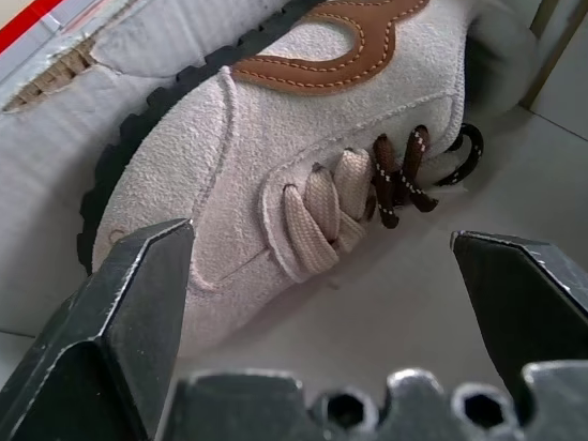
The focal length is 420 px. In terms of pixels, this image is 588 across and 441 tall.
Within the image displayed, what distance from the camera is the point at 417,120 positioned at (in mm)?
117

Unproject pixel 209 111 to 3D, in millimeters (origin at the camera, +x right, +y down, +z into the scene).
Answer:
(-23, -29, 114)

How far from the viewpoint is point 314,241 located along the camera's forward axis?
12.3 centimetres

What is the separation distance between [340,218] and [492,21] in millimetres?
79

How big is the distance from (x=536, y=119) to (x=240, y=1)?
12.5 cm

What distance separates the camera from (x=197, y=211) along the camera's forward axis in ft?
0.367

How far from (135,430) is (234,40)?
4.79 inches

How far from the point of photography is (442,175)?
137 millimetres

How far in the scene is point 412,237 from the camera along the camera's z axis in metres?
0.157

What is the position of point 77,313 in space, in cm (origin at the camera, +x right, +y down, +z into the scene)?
(-3.2, 1.4, 6.2)

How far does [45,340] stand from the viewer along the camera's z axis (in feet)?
0.190

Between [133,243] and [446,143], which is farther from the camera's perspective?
[446,143]

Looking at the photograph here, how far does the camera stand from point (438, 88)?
0.115 meters

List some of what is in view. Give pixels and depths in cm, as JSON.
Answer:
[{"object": "shoes", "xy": [312, 157], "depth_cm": 11.8}]

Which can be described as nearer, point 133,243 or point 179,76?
point 133,243

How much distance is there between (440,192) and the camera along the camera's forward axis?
0.454 ft

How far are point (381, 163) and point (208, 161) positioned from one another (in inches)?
1.86

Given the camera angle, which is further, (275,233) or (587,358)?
(275,233)
